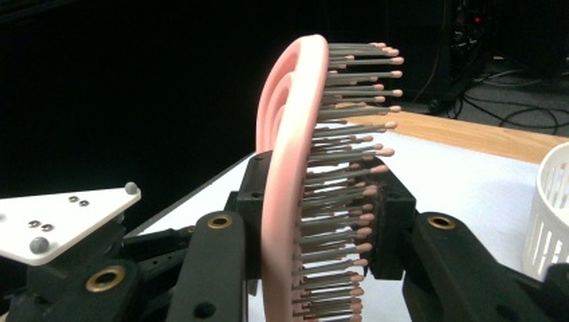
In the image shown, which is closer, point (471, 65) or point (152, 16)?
point (152, 16)

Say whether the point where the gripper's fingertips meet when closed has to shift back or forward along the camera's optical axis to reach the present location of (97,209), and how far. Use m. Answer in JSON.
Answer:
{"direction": "forward", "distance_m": 0.042}

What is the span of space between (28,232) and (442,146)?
444 millimetres

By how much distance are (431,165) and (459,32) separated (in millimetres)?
1580

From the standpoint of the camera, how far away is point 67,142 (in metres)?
0.841

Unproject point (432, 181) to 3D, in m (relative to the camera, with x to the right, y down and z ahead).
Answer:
(0.187, 0.027, 0.365)

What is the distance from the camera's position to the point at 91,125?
2.867 ft

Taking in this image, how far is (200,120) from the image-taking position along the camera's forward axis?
1138mm

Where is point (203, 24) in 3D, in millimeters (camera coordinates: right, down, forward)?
(-292, -492, 1051)

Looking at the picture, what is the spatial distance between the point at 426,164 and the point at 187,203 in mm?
360

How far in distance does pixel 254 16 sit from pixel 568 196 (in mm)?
1186

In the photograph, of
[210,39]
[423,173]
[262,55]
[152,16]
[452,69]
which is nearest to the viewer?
[423,173]

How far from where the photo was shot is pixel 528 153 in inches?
15.02

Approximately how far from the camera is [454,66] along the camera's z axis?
58.13 inches

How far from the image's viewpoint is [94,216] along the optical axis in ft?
0.494

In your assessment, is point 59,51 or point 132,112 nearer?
point 59,51

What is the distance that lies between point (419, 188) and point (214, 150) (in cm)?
98.2

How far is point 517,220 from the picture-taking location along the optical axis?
0.292 m

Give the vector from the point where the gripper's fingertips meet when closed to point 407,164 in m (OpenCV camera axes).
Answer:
(0.162, -0.001, 0.292)

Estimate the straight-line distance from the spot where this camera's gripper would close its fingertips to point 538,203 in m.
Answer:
0.189

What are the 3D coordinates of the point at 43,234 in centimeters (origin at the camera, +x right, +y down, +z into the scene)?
(-11.6, 3.6, 14.0)

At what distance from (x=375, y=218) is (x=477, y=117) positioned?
169.0 cm

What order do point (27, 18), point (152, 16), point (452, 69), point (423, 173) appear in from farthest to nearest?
point (452, 69) → point (152, 16) → point (27, 18) → point (423, 173)

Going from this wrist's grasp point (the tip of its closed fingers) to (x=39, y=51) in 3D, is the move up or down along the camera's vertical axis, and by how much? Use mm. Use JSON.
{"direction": "up", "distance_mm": 291}

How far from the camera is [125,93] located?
3.015ft

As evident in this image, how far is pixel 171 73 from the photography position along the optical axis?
1.010 metres
